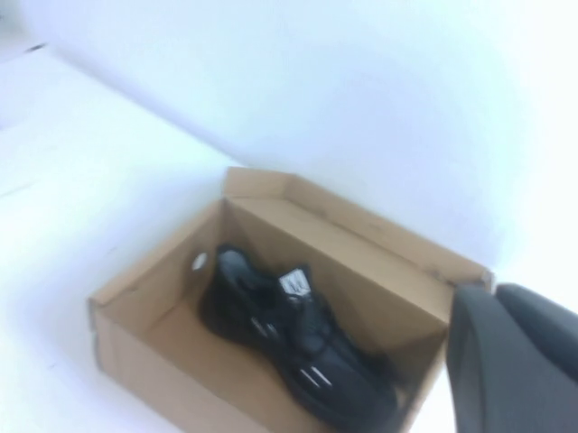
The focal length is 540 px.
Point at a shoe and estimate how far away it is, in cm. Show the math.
Pixel: (272, 315)
Endpoints: (217, 264), (394, 410)
Span in pixels = √((394 − 217)² + (410 − 264)²) = 229 px
Real span ≈ 24.5 cm
Depth = focal length × real span / span in pixels = 540 × 24.5 / 229 = 57.8 cm
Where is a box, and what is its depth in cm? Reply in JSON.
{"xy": [386, 280], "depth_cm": 60.9}
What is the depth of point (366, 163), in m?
0.771
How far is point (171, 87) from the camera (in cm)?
94.5
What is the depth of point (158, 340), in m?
0.642
